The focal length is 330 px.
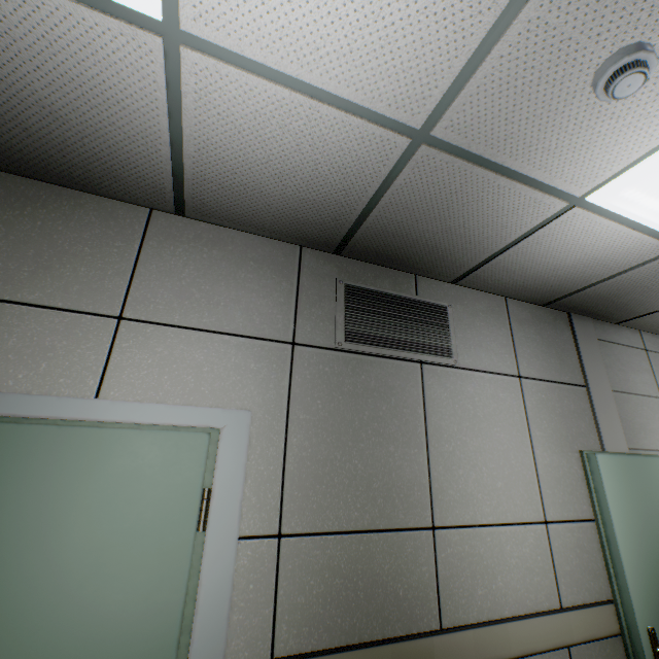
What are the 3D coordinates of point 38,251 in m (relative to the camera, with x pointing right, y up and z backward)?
(-1.46, 0.39, -1.65)

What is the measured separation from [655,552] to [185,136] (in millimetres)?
3780

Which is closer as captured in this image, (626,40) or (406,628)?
(626,40)

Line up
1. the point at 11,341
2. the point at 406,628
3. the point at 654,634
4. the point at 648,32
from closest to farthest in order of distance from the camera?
the point at 648,32
the point at 11,341
the point at 406,628
the point at 654,634

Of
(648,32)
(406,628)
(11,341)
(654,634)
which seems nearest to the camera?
(648,32)

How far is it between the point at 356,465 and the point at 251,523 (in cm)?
63

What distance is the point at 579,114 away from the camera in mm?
1329

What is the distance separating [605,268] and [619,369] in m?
1.33

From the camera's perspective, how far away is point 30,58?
1.19 m

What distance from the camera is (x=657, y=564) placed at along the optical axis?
220 centimetres

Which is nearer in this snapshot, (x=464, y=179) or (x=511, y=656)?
(x=464, y=179)

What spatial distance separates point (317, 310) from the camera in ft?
6.97

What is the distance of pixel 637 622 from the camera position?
194 centimetres

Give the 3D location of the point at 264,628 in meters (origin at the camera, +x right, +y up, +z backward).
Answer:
(-0.29, -1.35, -1.48)

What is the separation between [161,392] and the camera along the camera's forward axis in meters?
1.64

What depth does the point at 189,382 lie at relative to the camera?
1.71m

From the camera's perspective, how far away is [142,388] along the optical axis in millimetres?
1619

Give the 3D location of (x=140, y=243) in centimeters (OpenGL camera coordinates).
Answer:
(-106, 48, -185)

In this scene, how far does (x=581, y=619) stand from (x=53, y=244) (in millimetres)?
3721

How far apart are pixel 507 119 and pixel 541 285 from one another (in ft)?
5.44

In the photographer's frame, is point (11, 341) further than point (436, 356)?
No

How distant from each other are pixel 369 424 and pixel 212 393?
92 centimetres

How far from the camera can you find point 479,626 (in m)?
1.79
